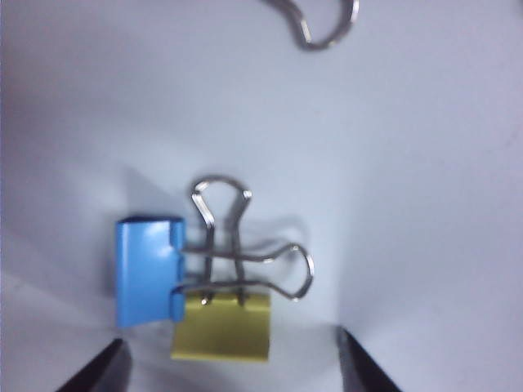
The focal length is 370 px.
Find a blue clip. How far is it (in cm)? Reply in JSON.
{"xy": [149, 244], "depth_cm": 9.0}
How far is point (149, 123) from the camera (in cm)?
8.9
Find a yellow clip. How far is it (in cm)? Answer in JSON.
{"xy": [222, 330], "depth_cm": 9.6}
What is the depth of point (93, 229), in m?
0.099
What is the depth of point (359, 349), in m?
0.086
